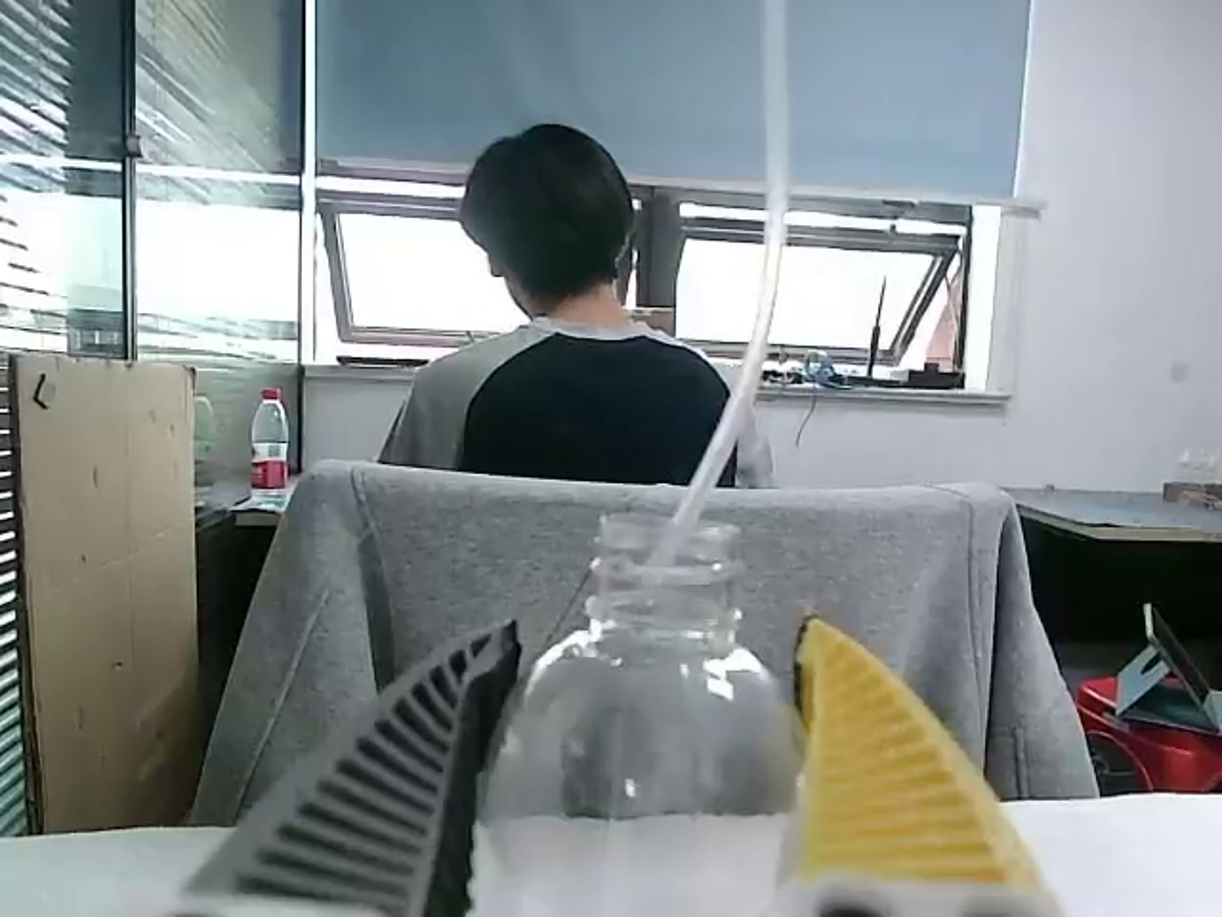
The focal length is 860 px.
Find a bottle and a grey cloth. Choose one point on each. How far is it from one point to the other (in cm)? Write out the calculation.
Bottle: pixel (270, 430), depth ≈ 140.8 cm
Grey cloth: pixel (392, 562), depth ≈ 49.6 cm
Difference in the image plane ≈ 44.4 cm
Depth difference = 140.8 − 49.6 = 91.2 cm
Distance = √(difference in the image plane² + depth difference²) = √(44.4² + 91.2²) = 101.4 cm
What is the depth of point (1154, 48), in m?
2.206
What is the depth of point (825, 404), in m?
2.261
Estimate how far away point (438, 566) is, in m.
0.494
